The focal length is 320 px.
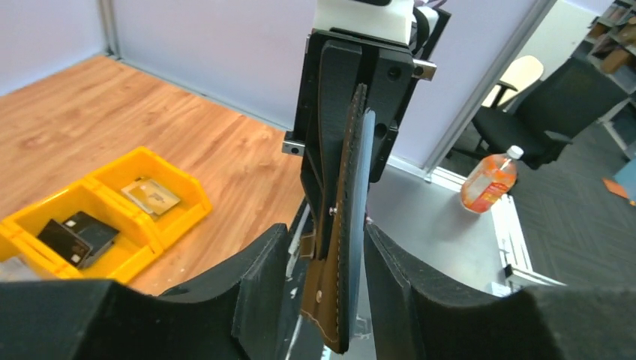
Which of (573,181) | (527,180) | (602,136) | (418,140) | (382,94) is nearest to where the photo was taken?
(382,94)

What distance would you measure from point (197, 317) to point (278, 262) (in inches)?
3.00

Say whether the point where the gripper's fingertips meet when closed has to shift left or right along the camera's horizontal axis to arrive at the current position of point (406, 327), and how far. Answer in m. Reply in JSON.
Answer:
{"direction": "right", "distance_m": 0.017}

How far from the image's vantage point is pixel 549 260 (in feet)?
7.064

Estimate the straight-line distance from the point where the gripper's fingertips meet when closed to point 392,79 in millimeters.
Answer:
93

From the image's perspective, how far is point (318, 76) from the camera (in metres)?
0.196

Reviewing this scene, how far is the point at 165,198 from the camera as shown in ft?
2.093

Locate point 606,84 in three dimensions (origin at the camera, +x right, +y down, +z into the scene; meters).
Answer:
(1.796, -0.629, 2.032)

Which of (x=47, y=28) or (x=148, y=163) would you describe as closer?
(x=148, y=163)

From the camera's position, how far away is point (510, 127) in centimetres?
230.7

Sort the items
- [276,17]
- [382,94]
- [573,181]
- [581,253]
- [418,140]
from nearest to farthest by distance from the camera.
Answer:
[382,94]
[276,17]
[418,140]
[581,253]
[573,181]

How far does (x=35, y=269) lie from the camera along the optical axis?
459 mm

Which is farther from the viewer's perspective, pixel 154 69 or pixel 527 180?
pixel 527 180

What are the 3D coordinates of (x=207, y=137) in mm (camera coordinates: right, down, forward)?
(-291, -114, 809)

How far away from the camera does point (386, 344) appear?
0.281 feet

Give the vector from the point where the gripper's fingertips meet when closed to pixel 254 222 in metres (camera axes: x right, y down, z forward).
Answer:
(-0.143, 0.063, 0.525)

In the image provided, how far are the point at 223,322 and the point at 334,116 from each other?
5.59 inches

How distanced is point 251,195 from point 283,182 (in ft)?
0.296

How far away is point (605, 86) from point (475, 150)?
914 mm

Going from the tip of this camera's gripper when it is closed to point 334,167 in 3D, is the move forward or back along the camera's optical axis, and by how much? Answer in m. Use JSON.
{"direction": "forward", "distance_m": 0.035}

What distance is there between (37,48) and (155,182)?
0.476 metres

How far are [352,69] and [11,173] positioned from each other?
2.376 ft

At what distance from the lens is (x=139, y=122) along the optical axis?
0.775 m

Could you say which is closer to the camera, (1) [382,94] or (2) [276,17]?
(1) [382,94]

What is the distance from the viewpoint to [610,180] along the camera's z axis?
3.278 meters

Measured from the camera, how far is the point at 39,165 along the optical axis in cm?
61.9

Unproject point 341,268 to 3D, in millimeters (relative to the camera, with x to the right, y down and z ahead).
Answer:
(7, 33, 128)
